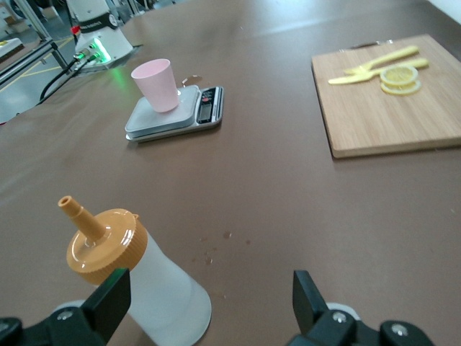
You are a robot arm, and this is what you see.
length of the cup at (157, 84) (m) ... 0.102
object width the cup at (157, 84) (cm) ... 6.8
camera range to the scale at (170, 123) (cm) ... 53.5
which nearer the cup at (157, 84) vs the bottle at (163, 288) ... bottle
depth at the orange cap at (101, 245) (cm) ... 19.0
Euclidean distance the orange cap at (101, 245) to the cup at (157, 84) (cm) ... 39.1
